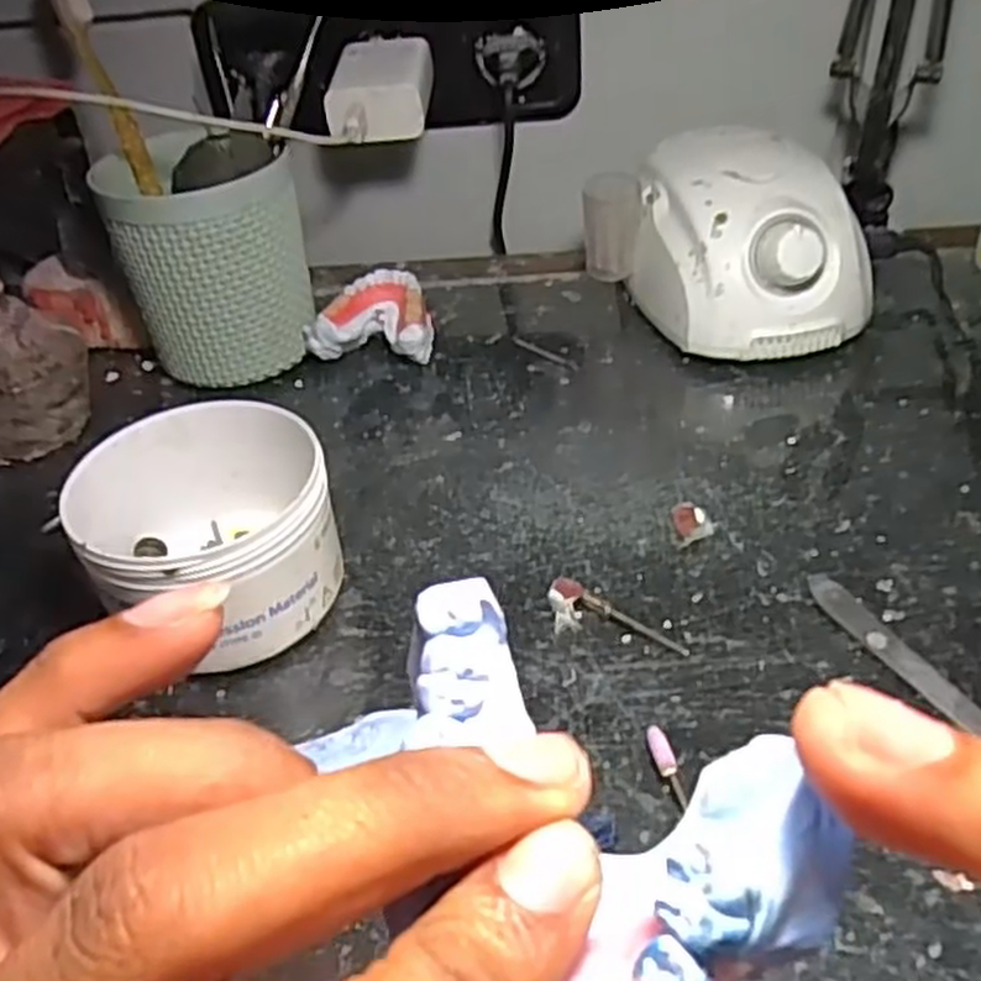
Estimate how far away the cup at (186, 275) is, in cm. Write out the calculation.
Opposite edges: (173, 130), (268, 379)
Actual size ≈ 13.9 cm
Apparent size = √((268 − 173)² + (379 − 130)²) = 267 px
Focal length ≈ 930 px
Depth = focal length × actual size ÷ apparent size = 930 × 13.9 ÷ 267 = 48.4 cm
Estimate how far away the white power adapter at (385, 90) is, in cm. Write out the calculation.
Opposite edges: (324, 94), (431, 94)
Actual size ≈ 6.0 cm
Apparent size = 431 − 324 = 107 px
Depth = focal length × actual size ÷ apparent size = 930 × 6.0 ÷ 107 = 52.1 cm
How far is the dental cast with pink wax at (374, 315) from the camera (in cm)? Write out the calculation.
Opposite edges: (304, 331), (435, 331)
Actual size ≈ 7.1 cm
Apparent size = 435 − 304 = 131 px
Depth = focal length × actual size ÷ apparent size = 930 × 7.1 ÷ 131 = 50.4 cm
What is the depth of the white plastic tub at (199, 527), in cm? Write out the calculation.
Opposite edges: (64, 532), (339, 532)
Actual size ≈ 10.7 cm
Apparent size = 339 − 64 = 275 px
Depth = focal length × actual size ÷ apparent size = 930 × 10.7 ÷ 275 = 36.2 cm
